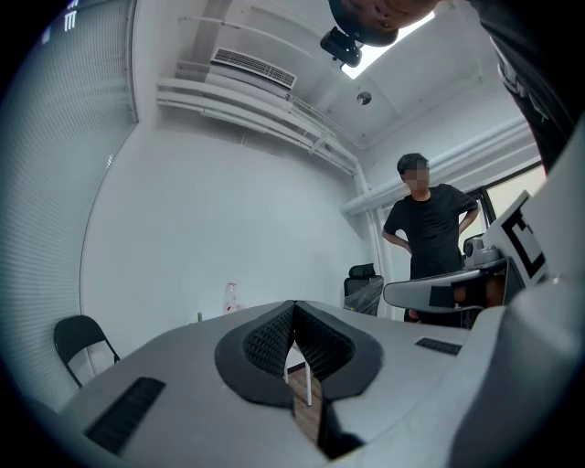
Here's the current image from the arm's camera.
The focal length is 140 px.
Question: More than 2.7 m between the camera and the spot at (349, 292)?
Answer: No.

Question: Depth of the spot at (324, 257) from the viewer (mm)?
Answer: 1728 mm.

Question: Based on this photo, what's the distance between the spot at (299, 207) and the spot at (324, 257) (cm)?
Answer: 71.7 cm.

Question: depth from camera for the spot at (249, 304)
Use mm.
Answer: 1125 mm.

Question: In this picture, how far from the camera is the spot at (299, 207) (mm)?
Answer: 1721 mm.

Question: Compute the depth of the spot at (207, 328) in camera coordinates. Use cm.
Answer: 6.0 cm.

